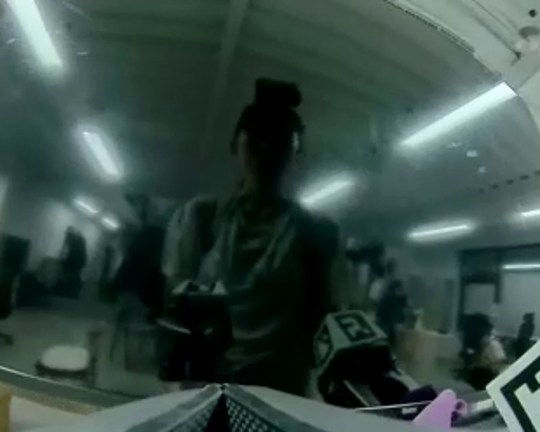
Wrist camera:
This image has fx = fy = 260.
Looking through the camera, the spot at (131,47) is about 160.1 cm away.
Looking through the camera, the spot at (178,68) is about 179.2 cm away.
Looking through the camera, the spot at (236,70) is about 175.6 cm away.
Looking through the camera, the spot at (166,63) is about 174.4 cm away.
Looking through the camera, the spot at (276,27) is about 145.2 cm away.
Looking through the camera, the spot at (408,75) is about 152.6 cm away.
